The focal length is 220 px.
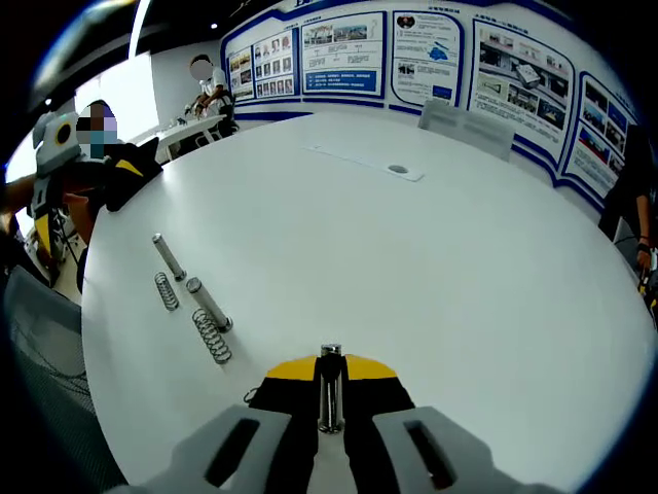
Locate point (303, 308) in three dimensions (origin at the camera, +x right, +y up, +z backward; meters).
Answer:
(-0.024, -0.045, -0.176)

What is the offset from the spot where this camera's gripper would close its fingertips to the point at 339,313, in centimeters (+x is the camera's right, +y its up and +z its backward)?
(0.2, 1.4, -4.7)

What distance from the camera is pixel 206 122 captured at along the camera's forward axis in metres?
1.53

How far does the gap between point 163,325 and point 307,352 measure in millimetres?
143

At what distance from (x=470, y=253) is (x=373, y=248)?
0.12m

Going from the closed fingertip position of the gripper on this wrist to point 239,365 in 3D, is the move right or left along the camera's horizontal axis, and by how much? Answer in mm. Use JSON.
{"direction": "left", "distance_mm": 74}

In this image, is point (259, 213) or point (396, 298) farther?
point (259, 213)

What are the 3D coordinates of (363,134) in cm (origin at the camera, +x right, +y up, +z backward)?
(9.7, 37.9, -60.5)

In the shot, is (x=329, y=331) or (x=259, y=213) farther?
(x=259, y=213)

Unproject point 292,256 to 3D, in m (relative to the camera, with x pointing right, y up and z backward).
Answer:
(-0.041, -0.002, -0.219)

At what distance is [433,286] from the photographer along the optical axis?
0.19 metres

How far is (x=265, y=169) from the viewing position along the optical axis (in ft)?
1.29

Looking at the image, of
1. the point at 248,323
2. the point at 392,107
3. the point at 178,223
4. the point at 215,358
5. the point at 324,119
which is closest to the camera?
the point at 215,358

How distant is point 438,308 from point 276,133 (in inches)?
28.01

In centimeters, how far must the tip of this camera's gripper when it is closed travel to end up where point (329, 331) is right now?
3.6

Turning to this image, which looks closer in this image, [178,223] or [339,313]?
[339,313]

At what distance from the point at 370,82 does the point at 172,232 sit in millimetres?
2315

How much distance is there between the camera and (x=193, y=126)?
1461mm

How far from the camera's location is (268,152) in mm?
473

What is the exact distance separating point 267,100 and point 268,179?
3.39 m

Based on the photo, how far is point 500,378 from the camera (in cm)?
11.7

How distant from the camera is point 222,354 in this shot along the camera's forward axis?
0.457 feet

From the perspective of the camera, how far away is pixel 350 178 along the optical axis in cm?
35.3

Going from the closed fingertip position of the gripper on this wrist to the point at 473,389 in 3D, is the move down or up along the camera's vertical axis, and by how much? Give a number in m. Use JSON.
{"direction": "down", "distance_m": 0.041}

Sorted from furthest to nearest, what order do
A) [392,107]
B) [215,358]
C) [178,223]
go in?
1. [392,107]
2. [178,223]
3. [215,358]

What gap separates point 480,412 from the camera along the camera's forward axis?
0.331 ft

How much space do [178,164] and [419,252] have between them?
0.71 m
